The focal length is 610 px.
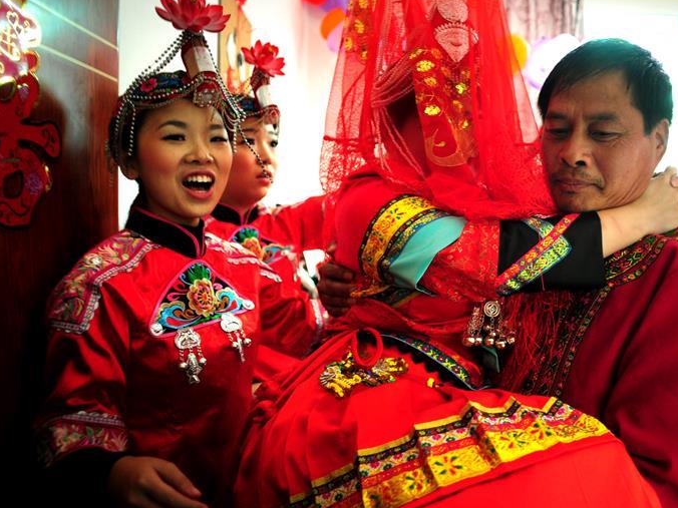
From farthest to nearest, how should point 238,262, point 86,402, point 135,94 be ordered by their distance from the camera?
point 238,262 > point 135,94 > point 86,402

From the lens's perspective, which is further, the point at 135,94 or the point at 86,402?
the point at 135,94

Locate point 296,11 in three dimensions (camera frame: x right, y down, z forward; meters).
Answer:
(-0.36, -2.07, 5.17)

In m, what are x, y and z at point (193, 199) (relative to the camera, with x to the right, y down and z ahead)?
(-0.30, -0.11, 1.28)

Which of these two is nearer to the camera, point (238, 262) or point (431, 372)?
point (431, 372)

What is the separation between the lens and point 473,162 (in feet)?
3.67

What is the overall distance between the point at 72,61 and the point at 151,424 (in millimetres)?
742

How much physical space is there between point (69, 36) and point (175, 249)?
18.9 inches

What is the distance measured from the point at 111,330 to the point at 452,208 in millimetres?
631

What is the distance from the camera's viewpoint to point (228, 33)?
2.89 meters

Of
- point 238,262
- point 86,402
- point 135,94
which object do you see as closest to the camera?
point 86,402

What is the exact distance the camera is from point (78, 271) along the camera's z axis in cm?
110

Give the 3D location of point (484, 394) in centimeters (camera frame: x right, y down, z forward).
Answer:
(24, 23, 99)

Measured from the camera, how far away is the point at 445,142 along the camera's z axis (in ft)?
3.49

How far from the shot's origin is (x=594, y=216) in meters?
1.04

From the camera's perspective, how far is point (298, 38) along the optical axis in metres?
5.30

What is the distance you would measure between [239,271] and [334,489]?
67 centimetres

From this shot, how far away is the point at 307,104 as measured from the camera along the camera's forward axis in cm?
576

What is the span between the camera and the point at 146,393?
1.14m

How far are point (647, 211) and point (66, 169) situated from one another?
1105mm

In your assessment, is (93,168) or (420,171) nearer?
(420,171)

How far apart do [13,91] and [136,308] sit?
1.38ft

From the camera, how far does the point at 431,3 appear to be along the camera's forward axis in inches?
43.4
